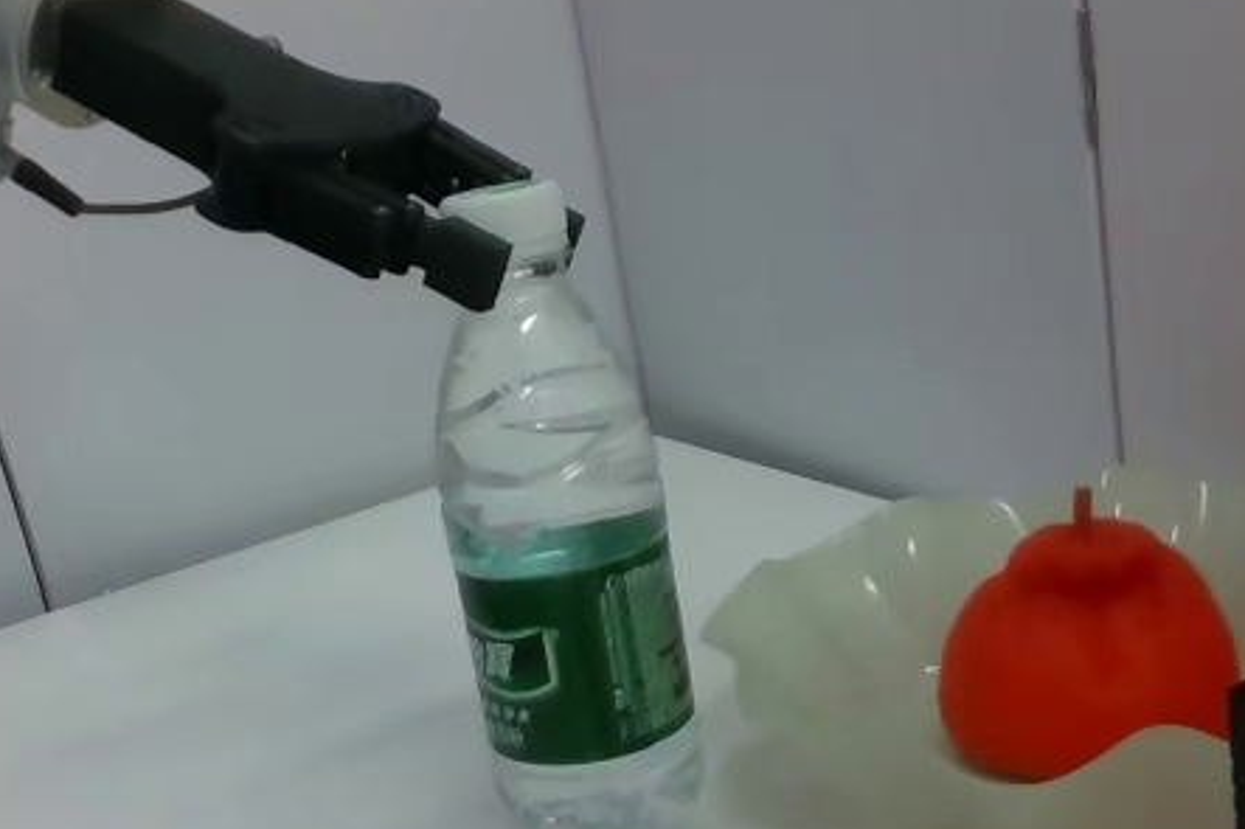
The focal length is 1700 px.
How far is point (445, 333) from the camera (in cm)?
97.0
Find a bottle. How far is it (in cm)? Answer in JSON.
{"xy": [546, 448], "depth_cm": 46.3}
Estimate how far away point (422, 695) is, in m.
0.686
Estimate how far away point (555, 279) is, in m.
0.466
